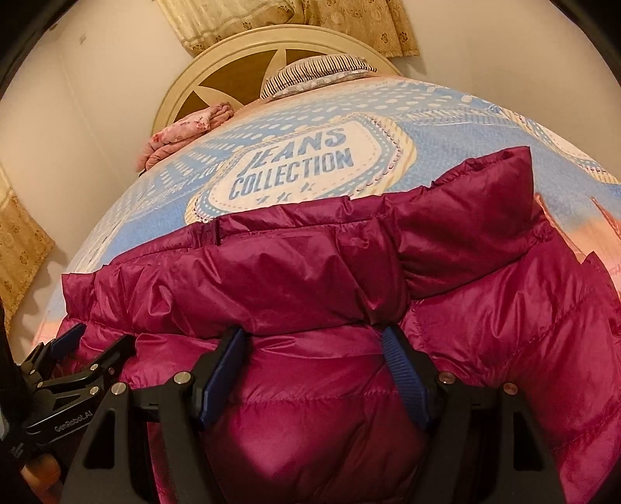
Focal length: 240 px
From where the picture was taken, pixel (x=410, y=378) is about 7 cm away.
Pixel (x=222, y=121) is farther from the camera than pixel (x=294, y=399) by 92 cm.
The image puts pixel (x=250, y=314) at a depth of 11 cm.
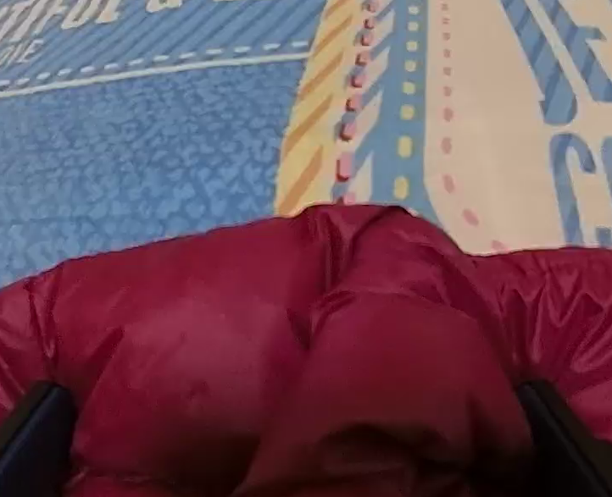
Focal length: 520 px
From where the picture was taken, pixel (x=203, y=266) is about 10 cm away.
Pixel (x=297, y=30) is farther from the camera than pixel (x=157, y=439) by 10 cm.
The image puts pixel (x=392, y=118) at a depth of 16 cm.
